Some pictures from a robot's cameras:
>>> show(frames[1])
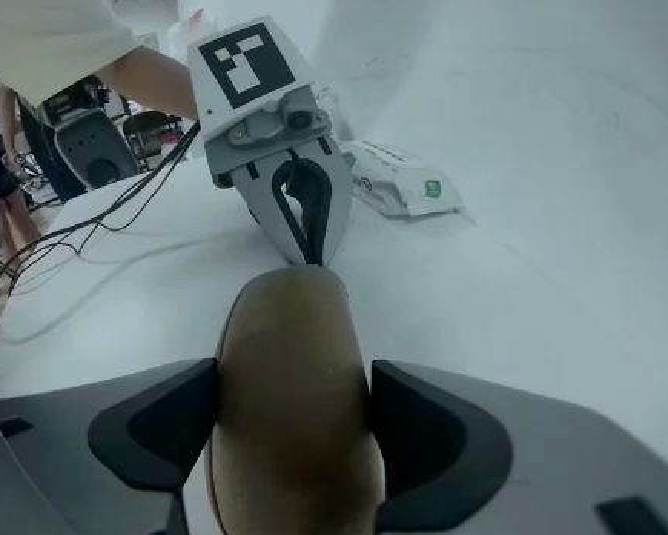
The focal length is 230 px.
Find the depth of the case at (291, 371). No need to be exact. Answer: 4 inches.
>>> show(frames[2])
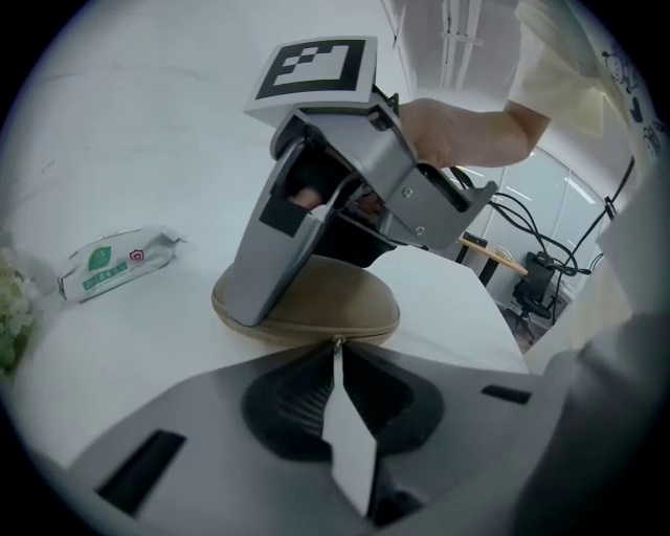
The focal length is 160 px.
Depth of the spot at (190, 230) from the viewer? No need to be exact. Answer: 10 inches.
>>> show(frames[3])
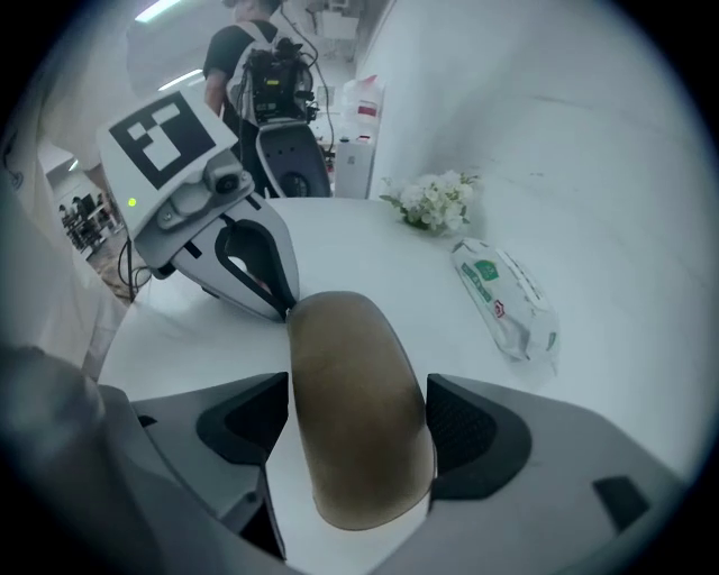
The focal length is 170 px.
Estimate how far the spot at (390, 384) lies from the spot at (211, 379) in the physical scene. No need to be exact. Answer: 6 inches.
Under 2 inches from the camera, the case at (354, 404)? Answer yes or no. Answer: No.
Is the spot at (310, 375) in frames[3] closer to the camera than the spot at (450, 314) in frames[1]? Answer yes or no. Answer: Yes.
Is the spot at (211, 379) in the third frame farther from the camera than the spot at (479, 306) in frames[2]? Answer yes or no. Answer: No.
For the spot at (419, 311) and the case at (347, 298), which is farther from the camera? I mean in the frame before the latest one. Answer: The spot at (419, 311).
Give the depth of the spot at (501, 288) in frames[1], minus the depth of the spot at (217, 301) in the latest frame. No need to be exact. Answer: 2 inches.
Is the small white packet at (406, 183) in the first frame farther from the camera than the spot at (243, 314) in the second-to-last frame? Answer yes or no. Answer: Yes.
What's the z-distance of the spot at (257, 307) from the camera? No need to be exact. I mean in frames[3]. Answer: 5 inches.
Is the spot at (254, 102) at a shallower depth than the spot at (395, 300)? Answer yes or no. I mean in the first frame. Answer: Yes.
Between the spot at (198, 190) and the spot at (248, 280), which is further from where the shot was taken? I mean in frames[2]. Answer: The spot at (198, 190).
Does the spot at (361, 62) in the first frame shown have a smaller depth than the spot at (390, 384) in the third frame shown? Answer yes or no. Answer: No.
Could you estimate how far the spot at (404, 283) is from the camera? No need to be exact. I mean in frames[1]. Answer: 8 inches.
